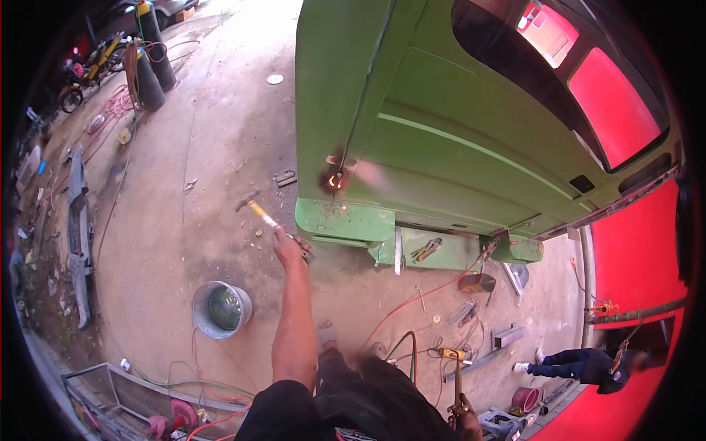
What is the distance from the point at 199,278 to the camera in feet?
4.059

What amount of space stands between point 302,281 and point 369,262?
1.063 metres

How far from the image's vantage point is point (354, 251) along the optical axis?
1448 mm

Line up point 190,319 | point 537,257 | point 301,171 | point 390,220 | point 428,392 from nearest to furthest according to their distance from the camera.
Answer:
1. point 301,171
2. point 390,220
3. point 537,257
4. point 190,319
5. point 428,392

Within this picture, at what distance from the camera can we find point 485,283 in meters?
1.333

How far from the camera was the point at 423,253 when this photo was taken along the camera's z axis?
3.770ft

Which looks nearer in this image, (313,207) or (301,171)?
(301,171)

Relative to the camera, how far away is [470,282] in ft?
4.559

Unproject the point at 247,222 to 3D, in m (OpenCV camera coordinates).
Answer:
(-0.685, -0.050, 1.397)

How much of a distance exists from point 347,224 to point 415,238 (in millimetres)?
490

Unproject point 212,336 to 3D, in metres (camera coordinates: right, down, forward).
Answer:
(-0.710, 0.550, 0.907)

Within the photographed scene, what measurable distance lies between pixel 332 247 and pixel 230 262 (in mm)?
686

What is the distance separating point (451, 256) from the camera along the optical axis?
1.159 m

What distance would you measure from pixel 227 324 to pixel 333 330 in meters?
0.664

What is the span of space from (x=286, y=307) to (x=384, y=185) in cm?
46.9

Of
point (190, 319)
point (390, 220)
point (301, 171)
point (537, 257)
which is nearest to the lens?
point (301, 171)

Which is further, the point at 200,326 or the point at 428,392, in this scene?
the point at 428,392

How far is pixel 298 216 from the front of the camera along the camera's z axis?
0.823 metres

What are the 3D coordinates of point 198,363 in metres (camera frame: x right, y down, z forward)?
(-1.021, 0.896, 1.049)

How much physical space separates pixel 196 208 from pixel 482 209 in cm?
171.7

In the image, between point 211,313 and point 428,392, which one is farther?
point 428,392

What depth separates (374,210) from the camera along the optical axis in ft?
2.862

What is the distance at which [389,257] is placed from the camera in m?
1.121
